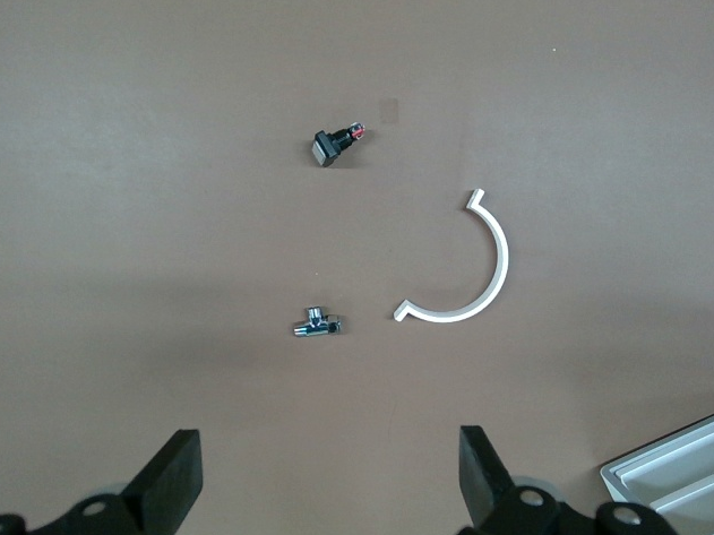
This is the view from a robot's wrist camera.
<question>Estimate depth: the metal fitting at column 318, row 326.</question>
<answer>Roughly 56.0 centimeters.</answer>
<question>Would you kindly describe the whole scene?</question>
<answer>A plain, greyish-brown surface is seen from above, with a few small parts spread out on it: a black piece with a reddish tip, a shiny T-shaped metal piece and a white curved strip. Two dark gripper fingers reach in from the bottom edge, and part of a pale container is visible in the lower right corner.</answer>
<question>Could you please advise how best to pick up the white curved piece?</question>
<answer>Please grip it gently across its narrow width near the middle of the curve, so that it stays balanced and does not bend.</answer>
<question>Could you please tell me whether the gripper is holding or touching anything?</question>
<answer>The gripper's fingers are open and do not appear to be holding or touching anything.</answer>
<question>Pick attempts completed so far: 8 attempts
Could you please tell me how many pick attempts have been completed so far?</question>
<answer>8 attempts</answer>
